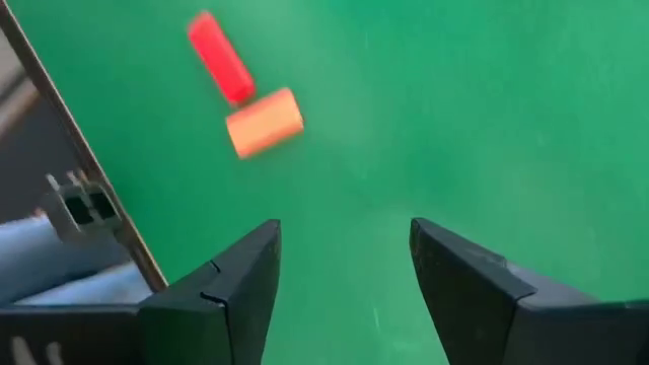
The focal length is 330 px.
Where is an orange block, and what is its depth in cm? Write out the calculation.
Pixel: (265, 121)
Edge pixels: (231, 139), (298, 107)
Apparent span = sqrt((298 - 231)**2 + (139 - 107)**2) = 74 px
Physical span ~ 7.1 cm
Depth = focal length * physical span / apparent span = 330 * 7.1 / 74 = 31.7 cm
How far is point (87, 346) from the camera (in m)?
0.033
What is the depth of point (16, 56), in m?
0.410
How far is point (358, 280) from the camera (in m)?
0.298
